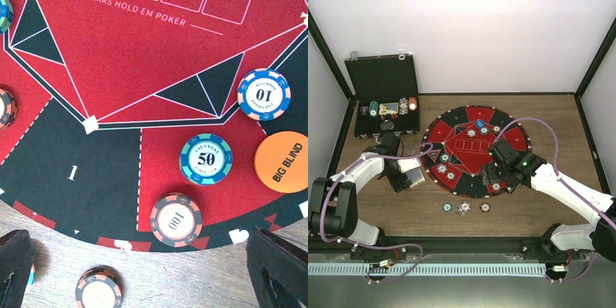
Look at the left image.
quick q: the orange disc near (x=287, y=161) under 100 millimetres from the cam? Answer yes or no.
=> No
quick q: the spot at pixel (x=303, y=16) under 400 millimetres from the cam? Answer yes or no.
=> Yes
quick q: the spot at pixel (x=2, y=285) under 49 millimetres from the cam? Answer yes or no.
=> No
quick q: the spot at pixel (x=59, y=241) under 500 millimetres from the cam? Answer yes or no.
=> Yes
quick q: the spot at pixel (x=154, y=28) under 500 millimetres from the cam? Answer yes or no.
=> Yes
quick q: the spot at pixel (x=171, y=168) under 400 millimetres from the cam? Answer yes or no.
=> Yes
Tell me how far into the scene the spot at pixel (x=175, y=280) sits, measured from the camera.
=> 213 millimetres
